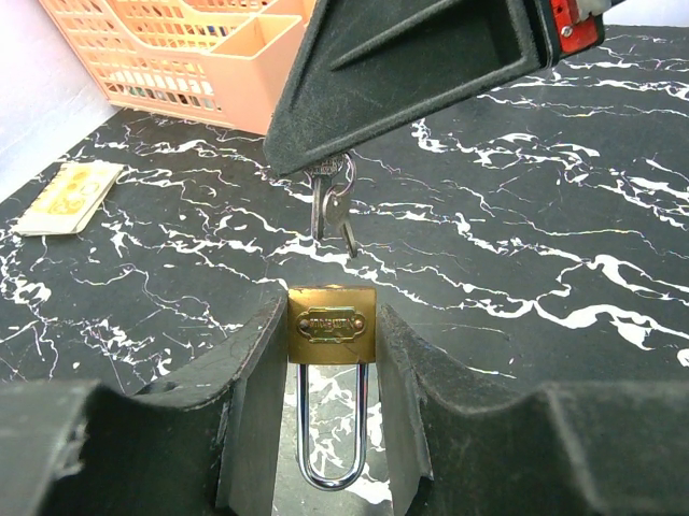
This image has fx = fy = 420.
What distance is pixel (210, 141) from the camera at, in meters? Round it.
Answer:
It's 0.47 m away.
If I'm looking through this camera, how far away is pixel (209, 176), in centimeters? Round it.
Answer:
Pixel (209, 176) sits about 43 cm away.
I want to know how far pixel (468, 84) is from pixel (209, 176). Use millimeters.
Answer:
I get 364 mm.
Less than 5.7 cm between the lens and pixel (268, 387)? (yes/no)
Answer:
no
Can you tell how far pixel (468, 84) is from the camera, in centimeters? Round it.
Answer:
I'd estimate 11 cm.
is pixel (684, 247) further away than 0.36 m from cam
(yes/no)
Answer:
no
